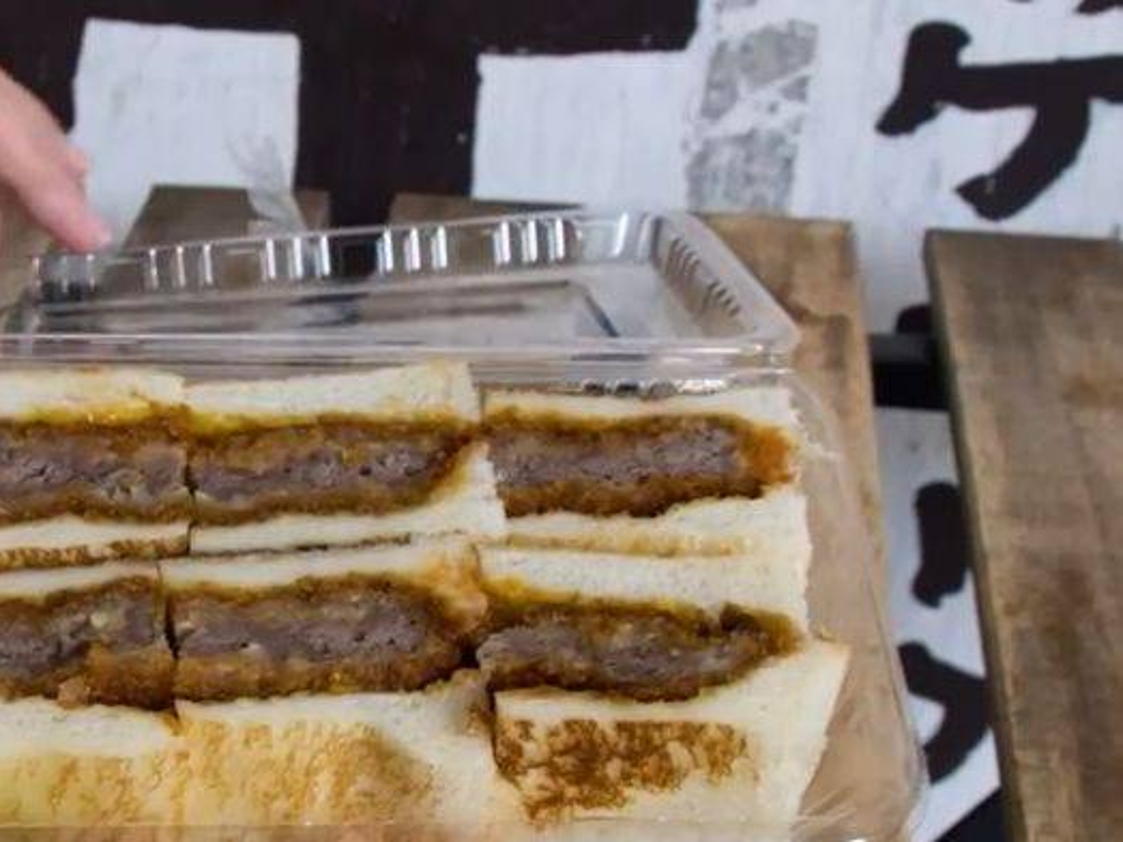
Estimate how far from the lens the surface at (1048, 11) is. Use mm.
=> roughly 553 mm
For this image, determine the depth of the clear plastic container. Use mm.
=> roughly 426 mm
i need the depth for the sandwich half at (653, 694)
Use mm.
=> roughly 376 mm
i need the depth for the surface at (338, 585)
Use mm.
=> roughly 389 mm
What's the distance to the surface at (400, 404) from the camera position? Use mm.
=> roughly 412 mm
